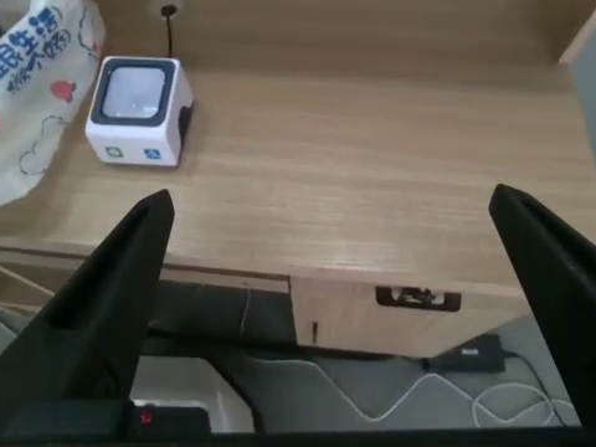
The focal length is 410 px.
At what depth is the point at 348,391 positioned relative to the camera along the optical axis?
1.074m

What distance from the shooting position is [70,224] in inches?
16.73

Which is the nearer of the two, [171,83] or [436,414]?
[171,83]

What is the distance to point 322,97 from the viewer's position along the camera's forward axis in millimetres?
509

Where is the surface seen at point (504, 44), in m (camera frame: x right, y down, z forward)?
(0.286, -0.249, 0.556)

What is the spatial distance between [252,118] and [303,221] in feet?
0.496

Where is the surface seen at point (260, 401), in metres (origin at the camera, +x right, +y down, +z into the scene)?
(-0.098, 0.465, 1.056)

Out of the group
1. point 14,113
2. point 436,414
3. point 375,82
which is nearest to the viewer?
point 14,113

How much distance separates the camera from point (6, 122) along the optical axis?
409 mm

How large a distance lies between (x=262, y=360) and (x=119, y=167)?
0.782 m

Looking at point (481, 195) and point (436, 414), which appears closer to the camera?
point (481, 195)

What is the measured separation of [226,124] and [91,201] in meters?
0.175

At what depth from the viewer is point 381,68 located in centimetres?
53.3

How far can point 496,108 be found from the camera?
50.8cm

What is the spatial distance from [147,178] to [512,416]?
3.599 ft

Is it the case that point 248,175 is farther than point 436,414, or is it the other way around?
point 436,414

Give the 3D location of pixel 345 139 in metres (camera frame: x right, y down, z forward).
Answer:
(0.057, -0.099, 0.481)

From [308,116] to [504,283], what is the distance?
0.947ft

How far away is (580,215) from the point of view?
0.452 meters

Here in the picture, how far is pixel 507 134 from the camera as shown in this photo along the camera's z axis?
0.492 meters

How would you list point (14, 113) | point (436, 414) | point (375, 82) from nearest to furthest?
1. point (14, 113)
2. point (375, 82)
3. point (436, 414)

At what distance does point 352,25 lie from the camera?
1.865 feet

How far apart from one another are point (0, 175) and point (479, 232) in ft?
1.654
